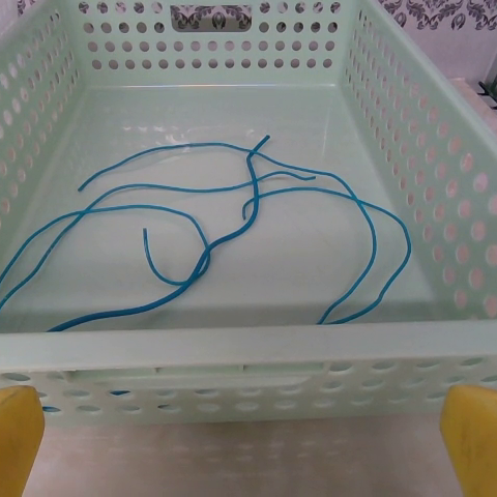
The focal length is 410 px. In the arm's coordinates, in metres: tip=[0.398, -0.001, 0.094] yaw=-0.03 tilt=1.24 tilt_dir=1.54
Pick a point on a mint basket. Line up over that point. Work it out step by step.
Mint basket: pixel (241, 357)
Where the gripper would land: below the image
Gap right in the image ≈ -0.001 m
Gap up in the image ≈ 0.013 m
Image right, in the arm's axes = (cos(yaw), sin(yaw)) = (cos(-0.03), sin(-0.03)) = (1.000, -0.030)
Image up, in the arm's axes = (-sin(yaw), cos(yaw)) = (0.030, 1.000)
Move = gap right × image right + gap up × image up = -0.001 × (1.000, -0.030) + 0.013 × (0.030, 1.000) = (-0.001, 0.013) m
Goal = tip + move = (0.398, -0.001) + (-0.001, 0.013) = (0.397, 0.012) m
Distance to move = √((-0.001)² + 0.013²) = 0.013 m
Already lined up (within 0.02 m)? 0.013 < 0.02, so yes
